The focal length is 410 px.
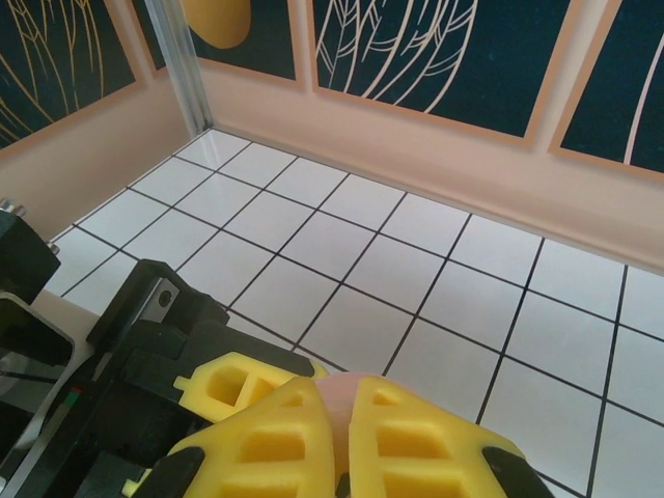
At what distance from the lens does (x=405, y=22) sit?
0.496m

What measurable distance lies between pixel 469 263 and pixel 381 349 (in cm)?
17.0

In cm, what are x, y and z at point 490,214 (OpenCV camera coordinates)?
(22.6, -5.6, 58.4)

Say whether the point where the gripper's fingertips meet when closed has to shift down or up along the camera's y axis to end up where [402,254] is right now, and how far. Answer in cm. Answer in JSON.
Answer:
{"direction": "up", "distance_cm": 3.3}

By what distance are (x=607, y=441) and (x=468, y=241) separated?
0.879 ft

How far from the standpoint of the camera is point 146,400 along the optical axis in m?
0.124

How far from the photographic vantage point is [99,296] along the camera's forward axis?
51.3 centimetres

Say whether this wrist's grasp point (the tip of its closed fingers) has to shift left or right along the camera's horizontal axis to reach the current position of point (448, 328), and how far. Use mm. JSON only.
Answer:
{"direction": "right", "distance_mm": 130}

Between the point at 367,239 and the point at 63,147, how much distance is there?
19.02 inches

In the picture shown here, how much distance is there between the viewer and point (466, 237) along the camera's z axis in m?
0.554

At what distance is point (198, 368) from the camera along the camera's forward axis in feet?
0.391

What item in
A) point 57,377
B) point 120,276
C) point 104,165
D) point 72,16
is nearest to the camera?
point 57,377

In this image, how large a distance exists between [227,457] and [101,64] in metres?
0.732

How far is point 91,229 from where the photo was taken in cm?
59.8

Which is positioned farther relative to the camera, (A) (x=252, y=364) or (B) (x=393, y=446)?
(A) (x=252, y=364)

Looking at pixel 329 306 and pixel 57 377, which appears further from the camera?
pixel 329 306

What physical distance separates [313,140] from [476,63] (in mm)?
303

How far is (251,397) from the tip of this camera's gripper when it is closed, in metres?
0.035

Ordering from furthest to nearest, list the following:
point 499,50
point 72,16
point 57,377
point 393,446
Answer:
point 72,16 → point 499,50 → point 57,377 → point 393,446

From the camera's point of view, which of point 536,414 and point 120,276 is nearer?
point 536,414

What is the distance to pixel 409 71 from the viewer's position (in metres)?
0.534

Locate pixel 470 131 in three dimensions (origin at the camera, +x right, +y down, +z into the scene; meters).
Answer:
(0.185, -0.162, 0.543)

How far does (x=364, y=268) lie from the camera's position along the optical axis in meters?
0.526

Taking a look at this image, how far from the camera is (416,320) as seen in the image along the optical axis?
0.471 metres

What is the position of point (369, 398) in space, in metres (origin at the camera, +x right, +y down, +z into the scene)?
(0.008, 0.029, 0.081)

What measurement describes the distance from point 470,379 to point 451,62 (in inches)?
14.61

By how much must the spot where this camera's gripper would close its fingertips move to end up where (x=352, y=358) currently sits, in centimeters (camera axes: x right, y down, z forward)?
(2.0, 7.9, 34.9)
